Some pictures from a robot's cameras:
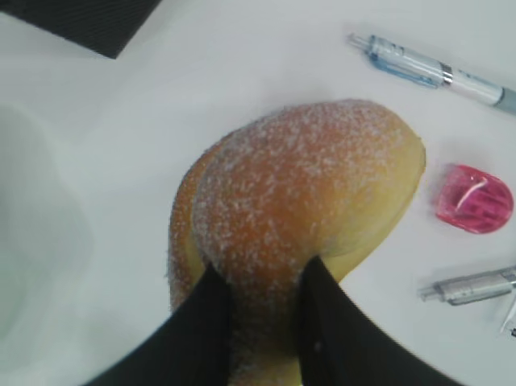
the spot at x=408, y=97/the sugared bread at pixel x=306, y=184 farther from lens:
the spot at x=408, y=97
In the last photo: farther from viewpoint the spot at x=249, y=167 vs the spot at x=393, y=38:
the spot at x=393, y=38
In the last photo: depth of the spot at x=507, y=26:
23.6 cm
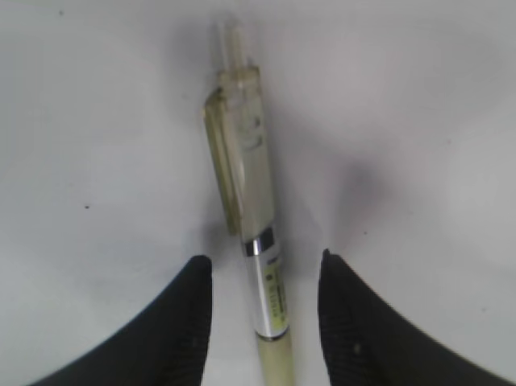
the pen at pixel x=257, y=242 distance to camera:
11.4 cm
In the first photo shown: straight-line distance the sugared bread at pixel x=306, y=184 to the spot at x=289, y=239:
1.5 cm
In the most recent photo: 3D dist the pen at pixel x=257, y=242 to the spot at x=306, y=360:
6.1 cm
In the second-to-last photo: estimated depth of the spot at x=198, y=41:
22.6 cm
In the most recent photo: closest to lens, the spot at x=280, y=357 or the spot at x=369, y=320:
the spot at x=369, y=320
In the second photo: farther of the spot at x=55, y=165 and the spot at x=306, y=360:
the spot at x=306, y=360
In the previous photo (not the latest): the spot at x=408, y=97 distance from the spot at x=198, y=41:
12.8 cm
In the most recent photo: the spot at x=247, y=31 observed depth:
9.7 cm
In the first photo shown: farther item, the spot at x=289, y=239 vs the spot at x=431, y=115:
the spot at x=431, y=115
